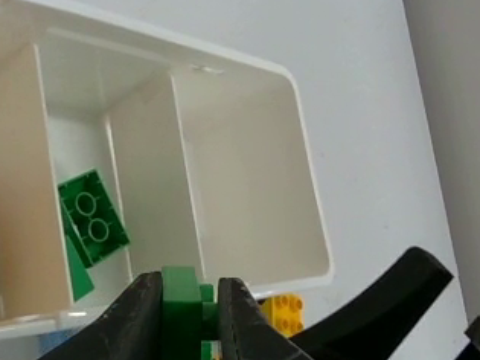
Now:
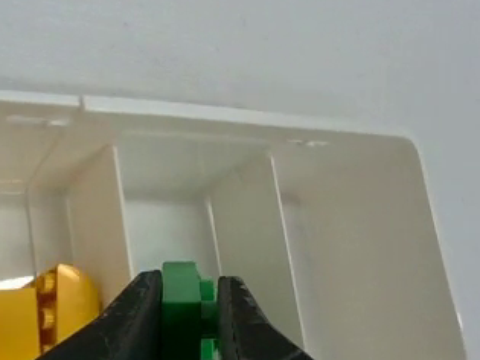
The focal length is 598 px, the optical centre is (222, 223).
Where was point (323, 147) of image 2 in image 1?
[217, 75]
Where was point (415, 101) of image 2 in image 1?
[286, 64]
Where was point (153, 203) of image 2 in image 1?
[56, 119]
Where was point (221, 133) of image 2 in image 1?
[132, 46]
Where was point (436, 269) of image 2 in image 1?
[308, 189]
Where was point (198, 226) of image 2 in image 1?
[98, 146]
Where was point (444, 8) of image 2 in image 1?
out of view
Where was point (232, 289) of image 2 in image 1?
on the gripper
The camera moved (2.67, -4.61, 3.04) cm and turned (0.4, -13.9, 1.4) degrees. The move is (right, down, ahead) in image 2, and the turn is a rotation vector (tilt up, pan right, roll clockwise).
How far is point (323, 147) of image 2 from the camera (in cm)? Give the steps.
In image 1: (217, 75)
Lens distortion: small
Corrected for the turn = (217, 75) rotated by (-0.4, 13.9, -1.4) degrees = (361, 74)
Parallax in y = 74 − 147 = -73 px
Pixels from centre = 74 − 223 = -149 px
Depth = (focal length × move down − pixels from centre × move ahead) / parallax = (598 × (-4.61) − (-149) × 3.04) / (-73) = (-2756.78 − (-452.96)) / (-73) = -2303.82 / (-73) = 31.6 cm
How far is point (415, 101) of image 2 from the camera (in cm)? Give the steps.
In image 1: (286, 64)
Lens distortion: small
Corrected for the turn = (286, 64) rotated by (-0.4, 13.9, -1.4) degrees = (435, 56)
Parallax in y = 56 − 101 = -45 px
Pixels from centre = 56 − 223 = -167 px
Depth = (focal length × move down − pixels from centre × move ahead) / parallax = (598 × (-4.61) − (-167) × 3.04) / (-45) = (-2756.78 − (-507.68)) / (-45) = -2249.1 / (-45) = 50.0 cm
